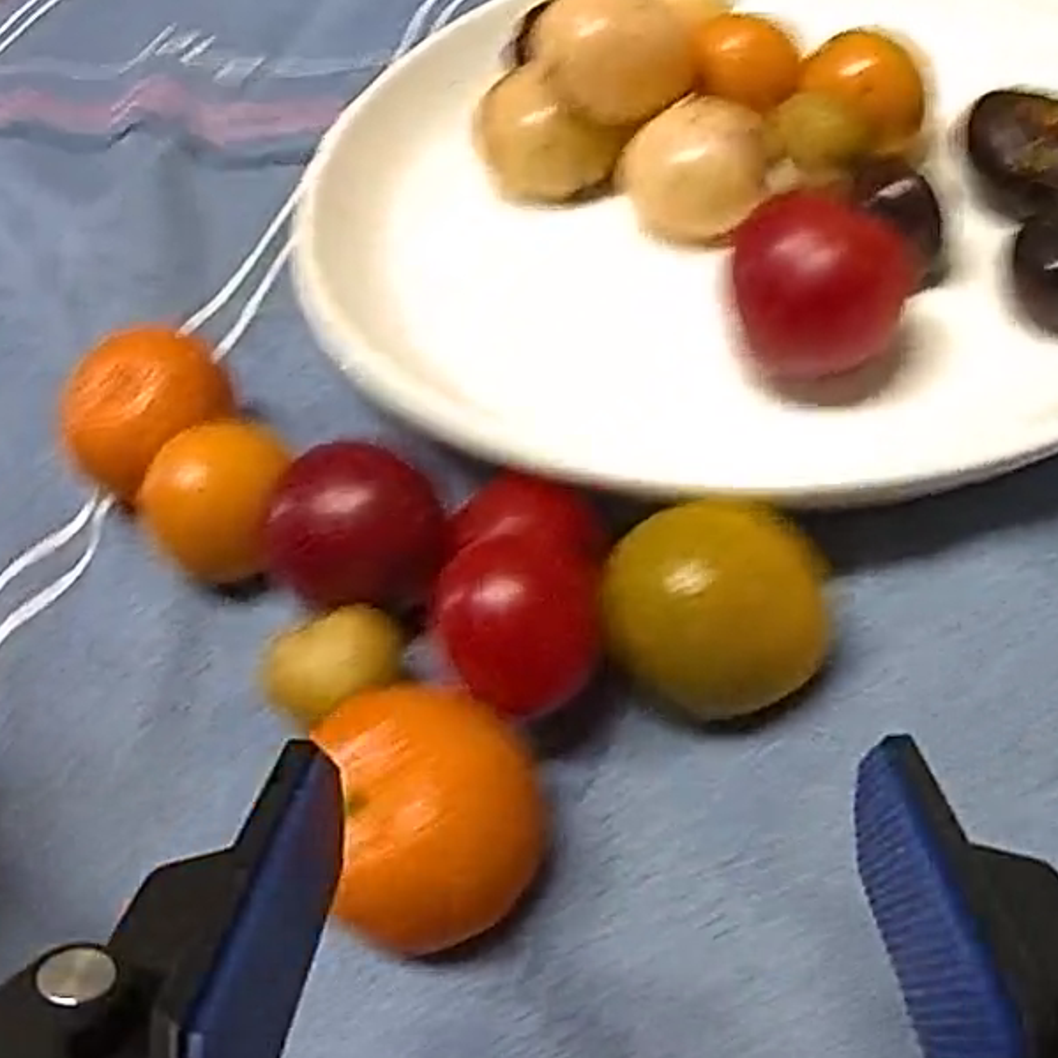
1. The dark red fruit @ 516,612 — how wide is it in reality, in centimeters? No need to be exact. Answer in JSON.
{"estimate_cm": 3}
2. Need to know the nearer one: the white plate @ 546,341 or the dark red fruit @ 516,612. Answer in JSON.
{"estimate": "dark red fruit"}
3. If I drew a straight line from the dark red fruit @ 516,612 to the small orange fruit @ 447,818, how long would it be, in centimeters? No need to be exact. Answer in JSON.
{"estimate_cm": 4}
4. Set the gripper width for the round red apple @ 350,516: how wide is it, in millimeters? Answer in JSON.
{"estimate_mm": 37}
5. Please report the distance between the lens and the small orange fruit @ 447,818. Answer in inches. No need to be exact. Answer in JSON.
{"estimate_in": 6}
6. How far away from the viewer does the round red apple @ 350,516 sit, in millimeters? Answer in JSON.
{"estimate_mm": 207}
